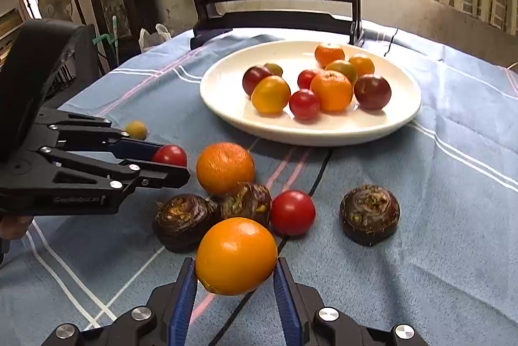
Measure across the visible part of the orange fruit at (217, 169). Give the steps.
Physical span ~ 4.3 cm
Endpoints: (197, 179), (250, 155)
Apparent span = sqrt((250 - 197)**2 + (179 - 155)**2) = 58 px
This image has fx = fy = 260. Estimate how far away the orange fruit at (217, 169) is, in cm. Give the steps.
Distance = focal length * physical span / apparent span = 260 * 4.3 / 58 = 19.3 cm
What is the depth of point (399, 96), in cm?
23.9
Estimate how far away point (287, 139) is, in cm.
20.5
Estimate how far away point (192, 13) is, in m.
1.253
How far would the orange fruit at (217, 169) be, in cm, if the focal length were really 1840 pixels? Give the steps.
Distance = focal length * physical span / apparent span = 1840 * 4.3 / 58 = 136.4 cm
